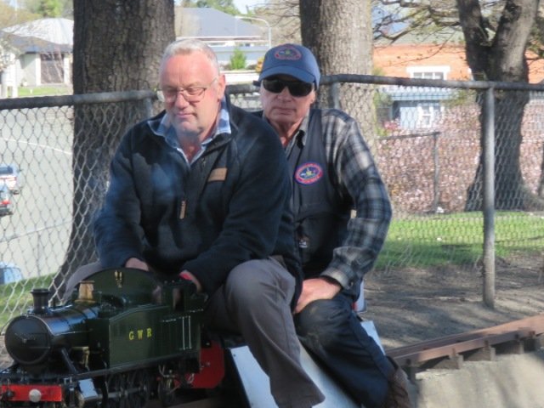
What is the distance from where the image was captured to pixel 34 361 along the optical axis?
4471 millimetres

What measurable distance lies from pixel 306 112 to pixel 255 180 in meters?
0.94

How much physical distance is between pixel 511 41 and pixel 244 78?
19922 mm

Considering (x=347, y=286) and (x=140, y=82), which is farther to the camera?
(x=140, y=82)

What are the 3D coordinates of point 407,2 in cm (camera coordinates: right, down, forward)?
(340, -505, 3033)

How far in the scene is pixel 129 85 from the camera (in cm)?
861

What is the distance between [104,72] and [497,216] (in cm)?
483

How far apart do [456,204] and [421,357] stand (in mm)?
4187

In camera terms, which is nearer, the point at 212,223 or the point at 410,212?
the point at 212,223

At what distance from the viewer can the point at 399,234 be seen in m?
11.9

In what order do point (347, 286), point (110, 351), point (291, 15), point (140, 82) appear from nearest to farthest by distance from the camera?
point (110, 351) → point (347, 286) → point (140, 82) → point (291, 15)

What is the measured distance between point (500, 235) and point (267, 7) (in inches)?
891

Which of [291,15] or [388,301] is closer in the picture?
[388,301]

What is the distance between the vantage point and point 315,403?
16.5ft

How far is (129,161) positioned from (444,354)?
279 centimetres

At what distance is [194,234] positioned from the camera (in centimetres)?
522

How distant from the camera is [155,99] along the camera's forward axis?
7.00 m

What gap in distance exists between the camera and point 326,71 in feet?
42.0

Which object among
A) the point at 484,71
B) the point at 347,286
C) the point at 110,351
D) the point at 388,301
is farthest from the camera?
the point at 484,71

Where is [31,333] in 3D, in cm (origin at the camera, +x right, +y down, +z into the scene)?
(-89, 48, 445)

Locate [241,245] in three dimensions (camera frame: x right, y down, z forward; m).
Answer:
(-0.13, 0.17, 5.00)

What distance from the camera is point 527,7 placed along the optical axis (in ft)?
71.3

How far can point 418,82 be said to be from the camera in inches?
343
